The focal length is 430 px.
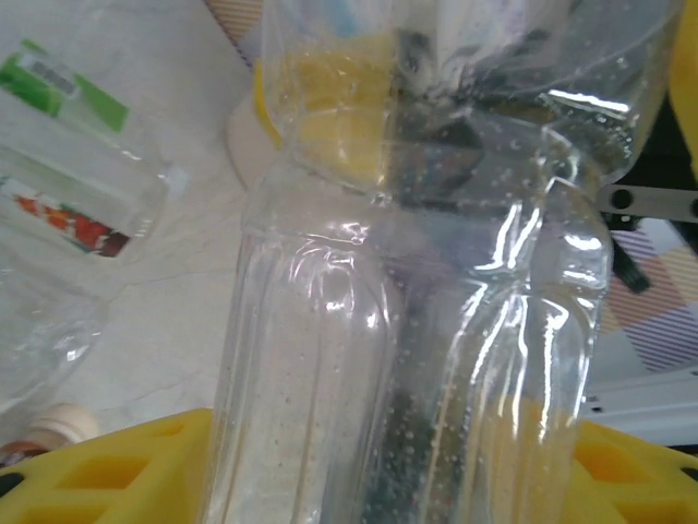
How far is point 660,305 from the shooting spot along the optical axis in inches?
23.13

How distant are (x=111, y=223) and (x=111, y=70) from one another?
23.2 cm

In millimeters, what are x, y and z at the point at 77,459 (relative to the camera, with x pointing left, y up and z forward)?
(38, -28, 61)

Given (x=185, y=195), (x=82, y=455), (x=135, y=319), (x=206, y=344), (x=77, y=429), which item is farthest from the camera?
(x=185, y=195)

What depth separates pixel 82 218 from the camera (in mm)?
255

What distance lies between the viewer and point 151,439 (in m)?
0.07

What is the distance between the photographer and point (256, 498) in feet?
0.19

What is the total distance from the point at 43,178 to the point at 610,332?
0.70 m

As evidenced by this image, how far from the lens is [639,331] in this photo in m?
0.61

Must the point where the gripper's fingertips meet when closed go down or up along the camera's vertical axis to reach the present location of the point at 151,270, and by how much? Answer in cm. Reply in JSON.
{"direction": "up", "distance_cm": 3.0}

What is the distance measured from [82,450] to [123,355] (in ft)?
0.84

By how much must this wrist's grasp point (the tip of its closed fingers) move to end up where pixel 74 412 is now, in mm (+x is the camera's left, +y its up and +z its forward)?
(143, -44, 133)

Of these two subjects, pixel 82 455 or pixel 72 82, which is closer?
pixel 82 455

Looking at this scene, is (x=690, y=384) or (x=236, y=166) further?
(x=236, y=166)

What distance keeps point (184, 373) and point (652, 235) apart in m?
0.58

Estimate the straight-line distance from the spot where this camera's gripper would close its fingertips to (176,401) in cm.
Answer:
25.3

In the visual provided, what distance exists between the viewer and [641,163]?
13.1 cm

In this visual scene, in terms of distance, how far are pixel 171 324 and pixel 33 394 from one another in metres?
0.10

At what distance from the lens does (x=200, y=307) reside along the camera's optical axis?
1.187 feet

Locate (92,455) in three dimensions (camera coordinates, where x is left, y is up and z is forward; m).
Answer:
(0.037, -0.028, 0.062)

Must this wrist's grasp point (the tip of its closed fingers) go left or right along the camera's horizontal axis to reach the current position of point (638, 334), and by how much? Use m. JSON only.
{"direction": "right", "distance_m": 0.427}

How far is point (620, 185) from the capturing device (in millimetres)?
135

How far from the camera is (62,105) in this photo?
0.28 metres

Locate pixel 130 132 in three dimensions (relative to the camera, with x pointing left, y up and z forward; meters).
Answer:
(0.157, 0.096, 0.313)

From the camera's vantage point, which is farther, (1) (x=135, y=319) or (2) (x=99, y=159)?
(1) (x=135, y=319)

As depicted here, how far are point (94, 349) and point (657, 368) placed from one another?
2.367 feet

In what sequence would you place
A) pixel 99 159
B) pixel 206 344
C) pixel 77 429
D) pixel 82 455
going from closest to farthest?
1. pixel 82 455
2. pixel 77 429
3. pixel 99 159
4. pixel 206 344
